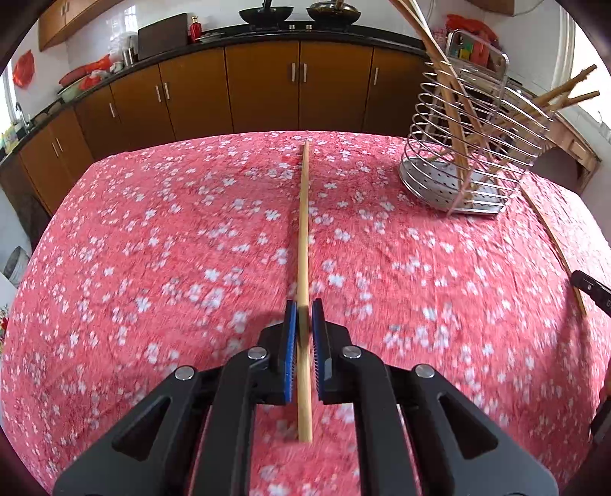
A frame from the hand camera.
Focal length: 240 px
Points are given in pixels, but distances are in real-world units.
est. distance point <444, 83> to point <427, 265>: 13.5 cm
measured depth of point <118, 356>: 9.8 cm
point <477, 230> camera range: 17.2 cm
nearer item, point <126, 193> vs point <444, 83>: point <444, 83>
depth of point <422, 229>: 16.8 cm
